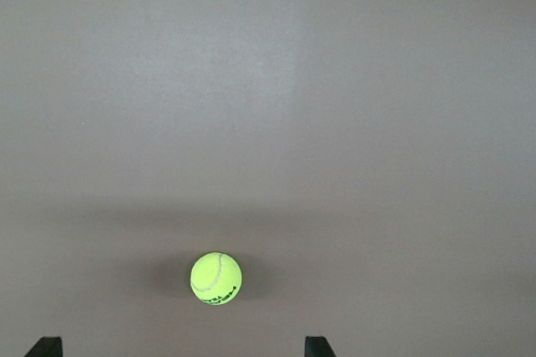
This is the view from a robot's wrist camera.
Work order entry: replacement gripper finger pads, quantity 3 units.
Operator: how far do I still have to push forward to be even with the ball at (216, 278)
Answer in mm. Tell me briefly.
Robot: Roughly 371 millimeters.
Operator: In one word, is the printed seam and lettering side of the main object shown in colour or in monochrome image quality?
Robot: Colour
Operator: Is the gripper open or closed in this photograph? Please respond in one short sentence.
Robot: The gripper is open.
Operator: Do I correct left or right to get aligned with the ball at (216, 278)? Tell me briefly.
Robot: For the ball at (216, 278), it's right.
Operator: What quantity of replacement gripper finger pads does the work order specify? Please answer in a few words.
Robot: 3 units
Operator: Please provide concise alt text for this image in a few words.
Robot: Yellow-green tennis ball on a plain surface
